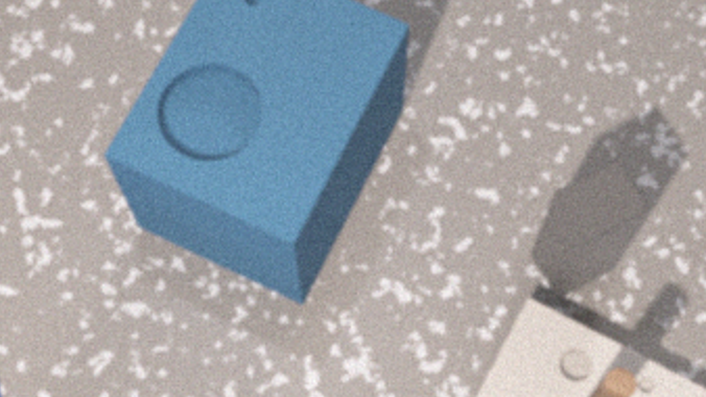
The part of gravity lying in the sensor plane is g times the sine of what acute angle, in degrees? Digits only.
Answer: 19
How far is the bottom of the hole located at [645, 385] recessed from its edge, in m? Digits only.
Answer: 0.003
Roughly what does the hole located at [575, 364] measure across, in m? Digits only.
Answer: 0.011
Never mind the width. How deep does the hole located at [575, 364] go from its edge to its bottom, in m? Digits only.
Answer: 0.004
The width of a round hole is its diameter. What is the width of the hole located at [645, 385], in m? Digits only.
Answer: 0.005
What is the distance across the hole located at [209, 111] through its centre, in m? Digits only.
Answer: 0.033
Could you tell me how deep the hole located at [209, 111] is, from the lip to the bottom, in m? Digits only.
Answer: 0.006
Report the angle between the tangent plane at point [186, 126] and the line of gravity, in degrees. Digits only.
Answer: 90
